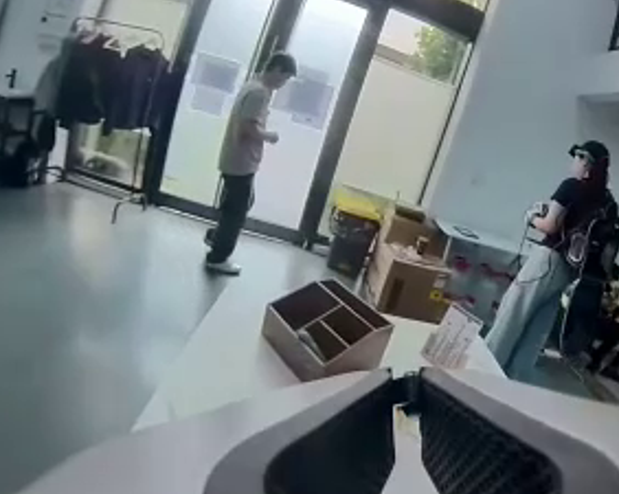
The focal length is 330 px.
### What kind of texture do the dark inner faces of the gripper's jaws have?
A ridged, grid-like texture

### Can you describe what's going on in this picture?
A gripper is held over a white table with a divided organizer on it, while one person stands near tall glass doors and another in a black cap stands on the right.

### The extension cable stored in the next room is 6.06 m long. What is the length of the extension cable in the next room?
6.06 m

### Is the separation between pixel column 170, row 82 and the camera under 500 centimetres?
Yes.

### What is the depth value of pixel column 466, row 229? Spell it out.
Two hundred sixty-seven centimetres.

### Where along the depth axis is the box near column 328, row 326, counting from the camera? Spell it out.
Sixty-six centimetres.

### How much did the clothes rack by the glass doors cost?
The photo can't tell me what the clothes rack cost.

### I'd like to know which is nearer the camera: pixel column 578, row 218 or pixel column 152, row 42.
Pixel column 578, row 218.

